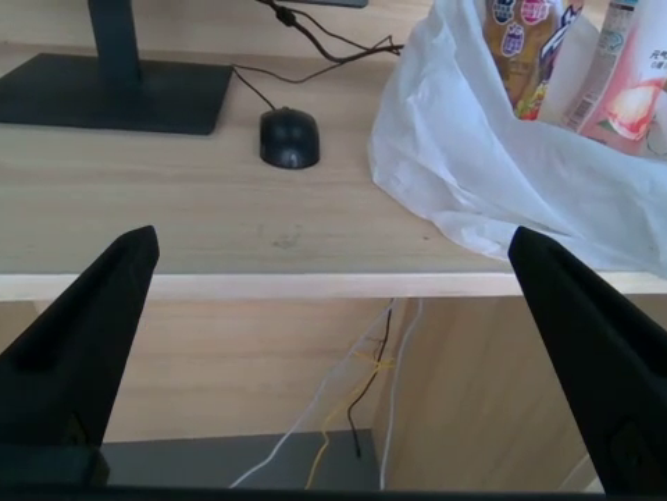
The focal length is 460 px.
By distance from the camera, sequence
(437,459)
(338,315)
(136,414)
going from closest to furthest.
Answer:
(437,459)
(338,315)
(136,414)

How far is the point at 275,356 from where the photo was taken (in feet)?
3.295

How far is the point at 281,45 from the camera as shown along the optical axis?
64.0cm

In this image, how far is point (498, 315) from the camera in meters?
0.646

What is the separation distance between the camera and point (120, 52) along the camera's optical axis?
0.449m

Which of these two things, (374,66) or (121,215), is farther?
(374,66)

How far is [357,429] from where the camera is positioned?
1.177m

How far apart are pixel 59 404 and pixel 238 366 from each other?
978 millimetres

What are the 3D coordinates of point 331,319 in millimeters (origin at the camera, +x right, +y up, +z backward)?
(-8, -145, -959)

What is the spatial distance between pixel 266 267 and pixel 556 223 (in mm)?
175

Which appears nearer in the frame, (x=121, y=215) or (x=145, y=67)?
(x=121, y=215)

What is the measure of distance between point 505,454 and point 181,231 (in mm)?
561

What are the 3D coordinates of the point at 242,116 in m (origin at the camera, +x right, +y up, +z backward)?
(-0.093, 0.134, -0.456)

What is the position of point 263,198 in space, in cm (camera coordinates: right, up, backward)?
(-5.2, 3.7, -33.2)

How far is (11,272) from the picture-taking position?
0.775 ft

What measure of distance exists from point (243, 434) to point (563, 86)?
1.051 metres

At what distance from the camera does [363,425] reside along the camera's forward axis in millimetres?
1168

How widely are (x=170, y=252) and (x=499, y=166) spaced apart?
21.0 centimetres

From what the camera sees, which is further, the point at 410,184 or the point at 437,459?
the point at 437,459

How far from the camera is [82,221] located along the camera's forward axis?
282 mm

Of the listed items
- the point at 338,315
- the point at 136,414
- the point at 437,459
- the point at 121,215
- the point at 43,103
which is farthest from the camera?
the point at 136,414

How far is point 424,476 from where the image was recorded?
88.7cm

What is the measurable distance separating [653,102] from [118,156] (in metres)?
0.436
